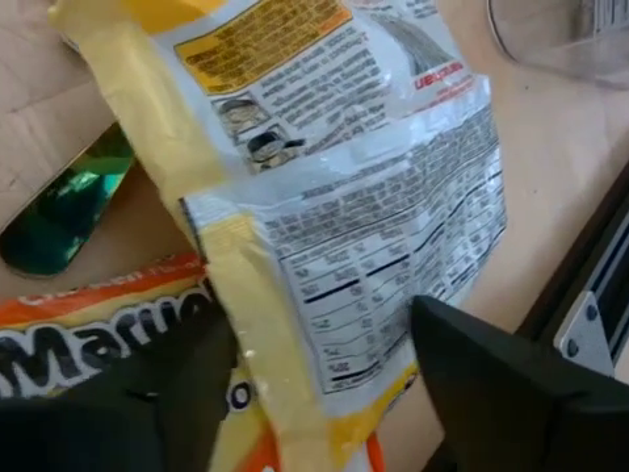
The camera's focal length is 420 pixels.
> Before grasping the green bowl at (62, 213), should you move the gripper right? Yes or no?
no
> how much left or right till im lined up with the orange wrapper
6.0 centimeters to the left
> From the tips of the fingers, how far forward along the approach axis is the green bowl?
around 0.8 centimeters
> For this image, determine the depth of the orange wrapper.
around 8.2 centimeters
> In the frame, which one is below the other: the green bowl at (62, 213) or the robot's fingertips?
the robot's fingertips
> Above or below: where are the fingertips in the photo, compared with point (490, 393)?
above
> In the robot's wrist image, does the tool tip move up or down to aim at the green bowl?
up
